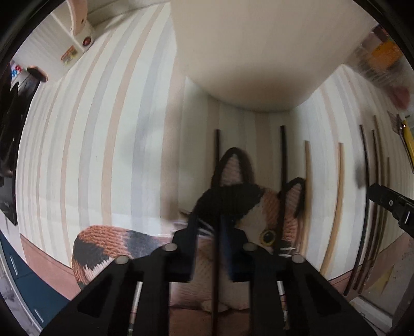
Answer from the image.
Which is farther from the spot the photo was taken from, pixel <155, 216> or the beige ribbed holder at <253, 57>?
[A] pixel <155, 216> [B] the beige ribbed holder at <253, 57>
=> [A]
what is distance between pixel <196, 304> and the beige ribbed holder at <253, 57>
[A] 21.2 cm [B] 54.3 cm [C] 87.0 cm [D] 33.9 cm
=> [A]
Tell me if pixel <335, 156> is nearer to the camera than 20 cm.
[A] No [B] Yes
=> [B]
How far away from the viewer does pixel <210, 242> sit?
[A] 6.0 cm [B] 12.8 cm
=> [B]
